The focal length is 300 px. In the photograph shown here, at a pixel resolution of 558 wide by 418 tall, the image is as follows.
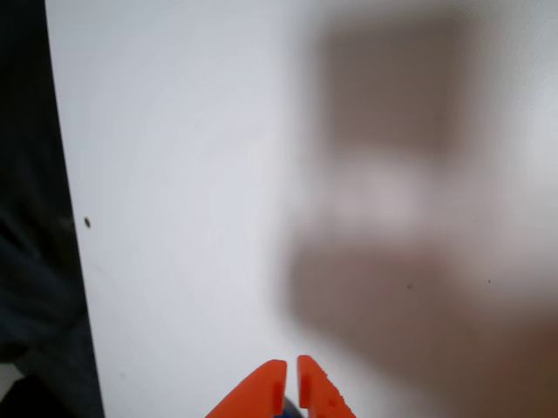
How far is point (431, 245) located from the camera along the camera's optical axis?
0.100 metres

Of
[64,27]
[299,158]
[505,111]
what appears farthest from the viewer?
[64,27]

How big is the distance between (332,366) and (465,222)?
3.41 inches

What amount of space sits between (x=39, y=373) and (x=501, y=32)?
81.6 cm

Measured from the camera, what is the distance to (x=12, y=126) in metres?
0.272

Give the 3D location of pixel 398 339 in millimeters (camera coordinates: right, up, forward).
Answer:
(47, -49, 117)

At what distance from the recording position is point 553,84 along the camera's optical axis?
0.240 ft

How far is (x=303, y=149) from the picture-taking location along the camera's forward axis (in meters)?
0.111

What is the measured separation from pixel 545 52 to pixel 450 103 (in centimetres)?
2.3

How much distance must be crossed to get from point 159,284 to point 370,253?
135 millimetres

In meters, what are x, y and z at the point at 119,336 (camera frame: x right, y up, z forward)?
(-0.125, -0.098, 0.240)

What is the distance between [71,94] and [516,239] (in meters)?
0.218

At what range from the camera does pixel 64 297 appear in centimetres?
38.5

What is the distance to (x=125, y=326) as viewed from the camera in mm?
229

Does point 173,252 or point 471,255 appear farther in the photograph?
point 173,252

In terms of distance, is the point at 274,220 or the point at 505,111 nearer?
the point at 505,111

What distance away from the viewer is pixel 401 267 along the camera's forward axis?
0.351 feet

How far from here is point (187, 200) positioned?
0.151 metres

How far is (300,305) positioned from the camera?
136mm

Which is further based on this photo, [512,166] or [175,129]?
[175,129]

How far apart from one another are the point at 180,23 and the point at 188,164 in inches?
2.22

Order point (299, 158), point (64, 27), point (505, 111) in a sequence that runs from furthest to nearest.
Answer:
point (64, 27)
point (299, 158)
point (505, 111)

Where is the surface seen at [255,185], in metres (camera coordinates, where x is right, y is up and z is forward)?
(-0.009, 0.012, 0.127)
